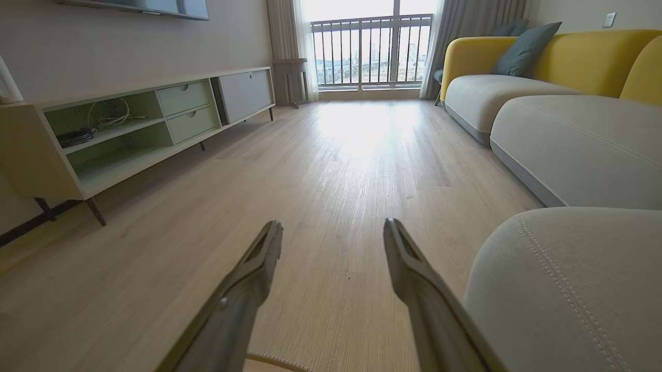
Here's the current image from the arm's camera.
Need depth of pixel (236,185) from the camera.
Approximately 1.35 metres.
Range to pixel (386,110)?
Depth: 2.72 metres.
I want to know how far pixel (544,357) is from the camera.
0.26 metres from the camera.
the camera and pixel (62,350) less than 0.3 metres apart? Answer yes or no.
No
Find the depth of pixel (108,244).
Somewhere near 0.97 metres.
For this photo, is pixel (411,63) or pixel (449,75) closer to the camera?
That would be pixel (449,75).
